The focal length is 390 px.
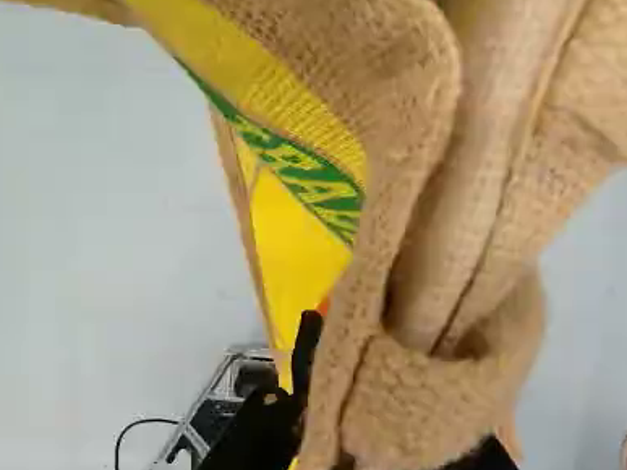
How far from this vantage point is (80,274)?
119.3 cm

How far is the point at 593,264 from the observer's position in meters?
1.054

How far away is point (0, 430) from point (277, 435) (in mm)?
1601

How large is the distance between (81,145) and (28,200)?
8.89 inches

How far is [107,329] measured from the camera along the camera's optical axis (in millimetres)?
1211

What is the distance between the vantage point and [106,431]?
1259mm

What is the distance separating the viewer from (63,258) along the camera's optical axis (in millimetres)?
1190

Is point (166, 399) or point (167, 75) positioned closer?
point (167, 75)

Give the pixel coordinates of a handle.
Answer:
[431,389]

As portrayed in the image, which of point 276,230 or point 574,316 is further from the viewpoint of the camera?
point 574,316

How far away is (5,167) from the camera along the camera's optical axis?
1.163 m

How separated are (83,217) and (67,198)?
0.068 metres

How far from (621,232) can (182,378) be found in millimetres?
1373

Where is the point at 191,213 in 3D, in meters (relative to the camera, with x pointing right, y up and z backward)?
(-0.339, 0.061, -1.137)

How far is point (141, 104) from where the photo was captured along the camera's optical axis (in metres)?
1.102

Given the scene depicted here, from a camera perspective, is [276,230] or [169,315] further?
[169,315]

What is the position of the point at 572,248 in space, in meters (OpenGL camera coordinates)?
(0.757, -0.041, -1.053)

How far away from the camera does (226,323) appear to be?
117.7 centimetres
